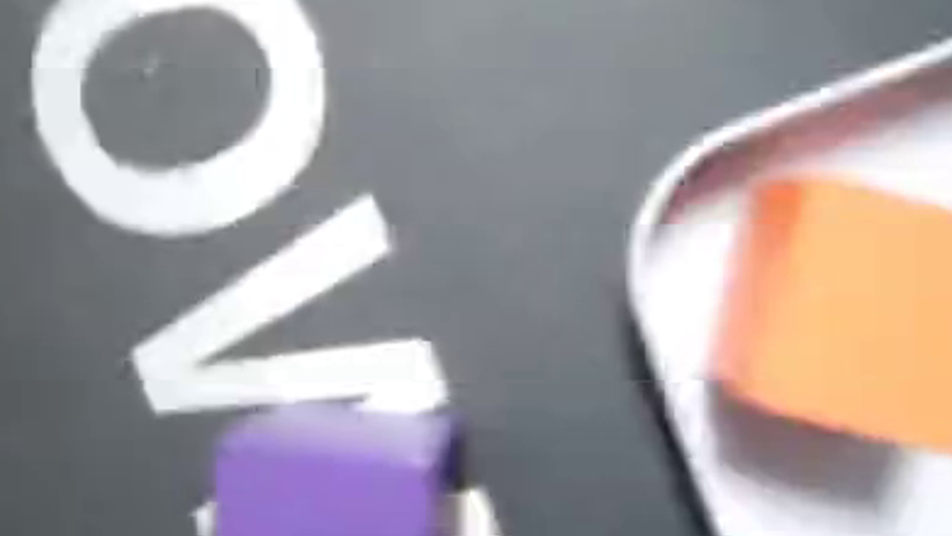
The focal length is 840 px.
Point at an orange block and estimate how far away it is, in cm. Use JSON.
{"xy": [870, 303], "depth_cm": 8.4}
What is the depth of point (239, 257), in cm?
11.2
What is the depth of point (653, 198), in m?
0.096
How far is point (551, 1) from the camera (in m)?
0.107
